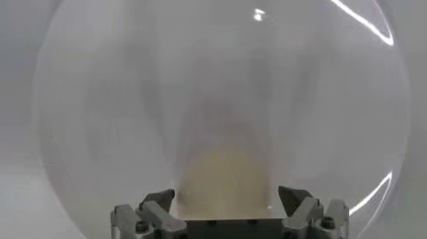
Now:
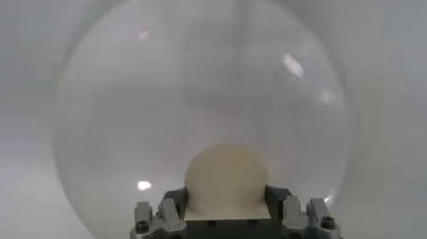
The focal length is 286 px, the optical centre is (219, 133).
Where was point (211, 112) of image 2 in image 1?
[231, 81]
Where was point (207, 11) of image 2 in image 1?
out of view
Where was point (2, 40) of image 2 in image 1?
out of view
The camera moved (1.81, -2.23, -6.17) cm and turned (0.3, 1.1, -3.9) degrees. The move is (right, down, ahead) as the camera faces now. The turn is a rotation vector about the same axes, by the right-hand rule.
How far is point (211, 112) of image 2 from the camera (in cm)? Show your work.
In image 1: (231, 81)
Lens distortion: small
Corrected for the turn = (231, 81) rotated by (-0.3, -1.1, 3.9) degrees = (229, 83)
Parallax in y = 83 − 112 = -29 px
Pixels from centre = 83 − 133 = -50 px
Depth = (focal length × move down − pixels from centre × move ahead) ÷ parallax = (286 × (-2.23) − (-50) × (-6.17)) ÷ (-29) = (-637.78 − 308.5) ÷ (-29) = -946.28 ÷ (-29) = 32.6 cm
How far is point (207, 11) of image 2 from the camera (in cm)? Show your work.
In image 1: out of view, so can't triangulate
Depth by eye ≈ 31.3 cm
